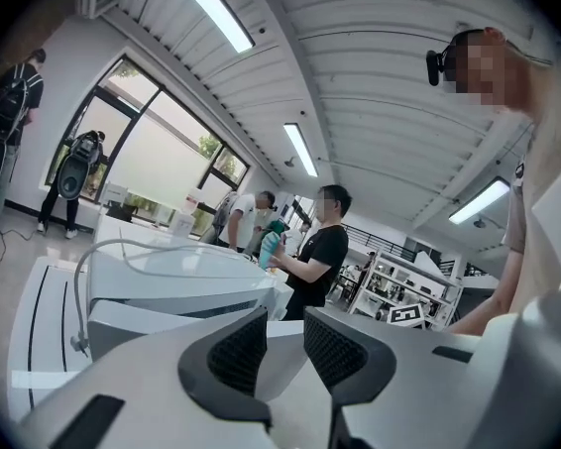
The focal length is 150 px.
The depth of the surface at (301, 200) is 4.91 metres.
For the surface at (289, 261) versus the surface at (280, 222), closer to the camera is the surface at (289, 261).
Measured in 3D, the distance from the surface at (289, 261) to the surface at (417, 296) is 3.26 metres.
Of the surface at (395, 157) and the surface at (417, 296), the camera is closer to the surface at (395, 157).
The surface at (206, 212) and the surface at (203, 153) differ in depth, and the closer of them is the surface at (203, 153).
